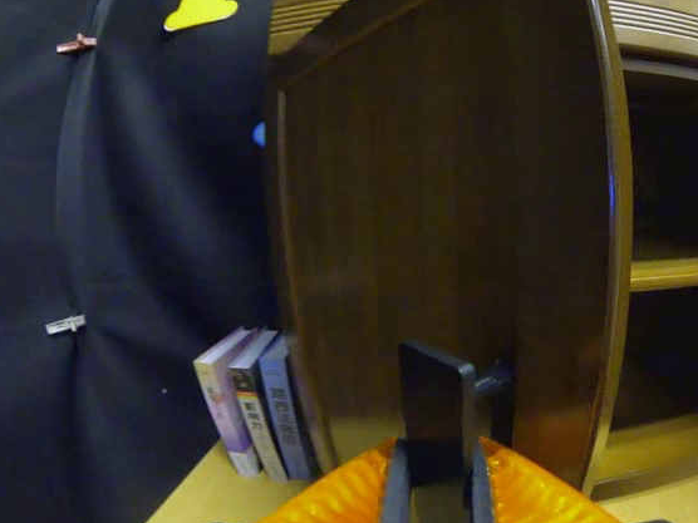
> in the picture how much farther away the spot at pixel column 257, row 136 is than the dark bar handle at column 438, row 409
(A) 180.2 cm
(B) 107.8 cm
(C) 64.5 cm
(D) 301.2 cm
(C)
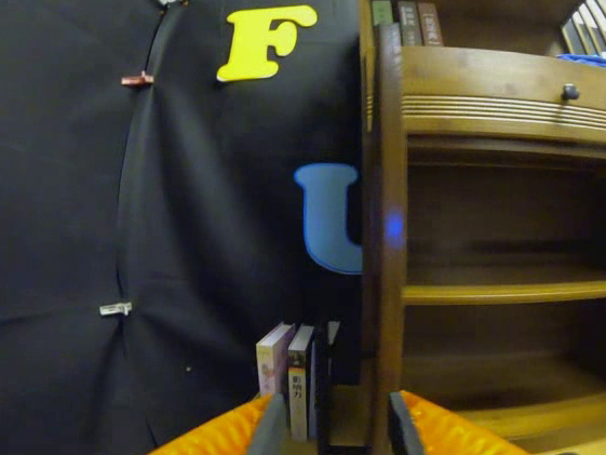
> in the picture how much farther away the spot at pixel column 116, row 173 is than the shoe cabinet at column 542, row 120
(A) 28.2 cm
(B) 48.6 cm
(B)
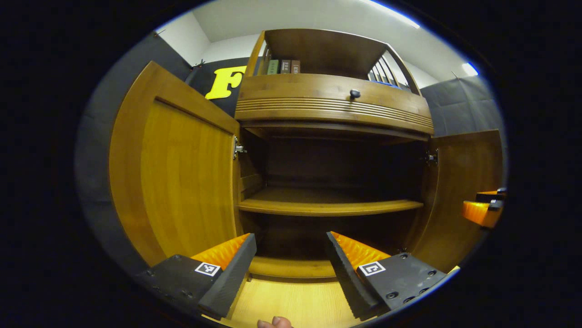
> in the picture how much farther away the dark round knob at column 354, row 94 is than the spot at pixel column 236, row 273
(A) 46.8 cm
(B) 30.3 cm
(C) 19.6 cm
(C)
